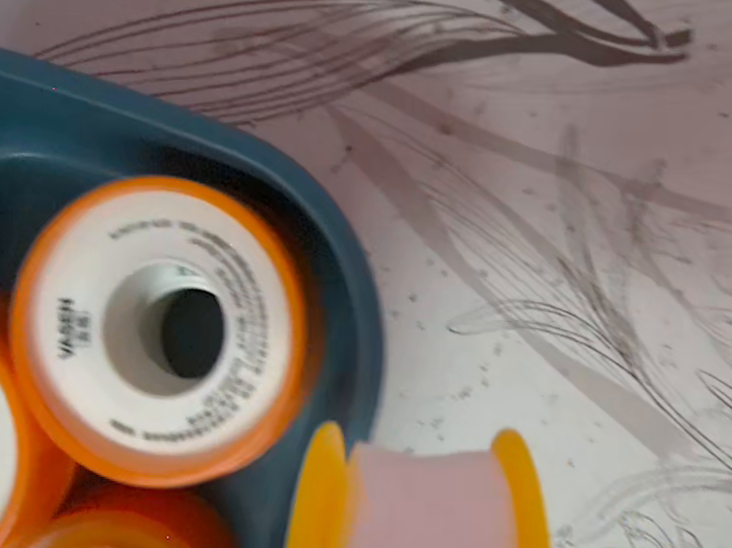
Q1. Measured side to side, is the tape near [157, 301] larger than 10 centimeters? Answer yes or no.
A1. no

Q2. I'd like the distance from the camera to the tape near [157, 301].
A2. ~18.7 centimeters

